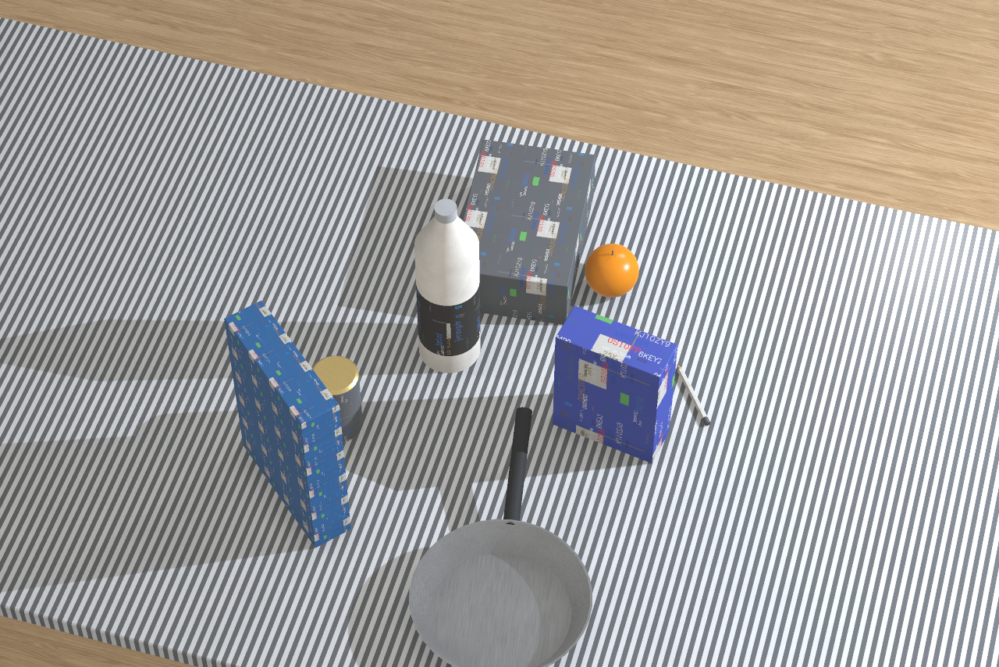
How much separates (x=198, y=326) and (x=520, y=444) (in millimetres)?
529

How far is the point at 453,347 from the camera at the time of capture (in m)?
3.344

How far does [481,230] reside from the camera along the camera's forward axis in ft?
11.261

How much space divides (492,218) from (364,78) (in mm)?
1200

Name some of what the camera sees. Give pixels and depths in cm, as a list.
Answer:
- pencil (693, 396): 335.6 cm
- box (289, 423): 303.5 cm

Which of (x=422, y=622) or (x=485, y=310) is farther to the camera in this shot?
(x=485, y=310)

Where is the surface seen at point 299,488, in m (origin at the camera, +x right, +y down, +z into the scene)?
(-0.263, 0.204, 3.142)

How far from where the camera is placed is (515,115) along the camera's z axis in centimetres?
451.6

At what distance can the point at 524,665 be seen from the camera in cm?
310.1

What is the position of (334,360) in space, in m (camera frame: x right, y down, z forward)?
(-0.225, 0.037, 3.252)

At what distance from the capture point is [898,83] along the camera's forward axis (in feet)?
14.983

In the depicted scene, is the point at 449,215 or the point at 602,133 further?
the point at 602,133

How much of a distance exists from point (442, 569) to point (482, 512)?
0.113 metres

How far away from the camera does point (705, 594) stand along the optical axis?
10.398ft

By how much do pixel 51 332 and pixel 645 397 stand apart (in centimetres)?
87.9

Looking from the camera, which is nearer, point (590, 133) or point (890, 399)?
point (890, 399)

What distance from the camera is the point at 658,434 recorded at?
128.53 inches

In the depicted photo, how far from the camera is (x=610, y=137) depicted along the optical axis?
176.52 inches
